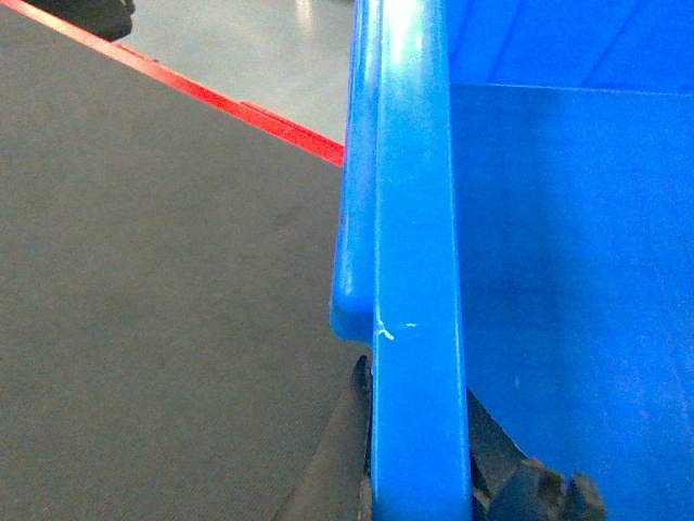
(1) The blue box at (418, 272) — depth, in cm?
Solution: 7.5cm
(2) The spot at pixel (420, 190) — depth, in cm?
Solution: 8.0cm
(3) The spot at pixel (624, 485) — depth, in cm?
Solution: 21.4cm
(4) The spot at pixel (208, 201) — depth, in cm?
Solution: 47.1cm
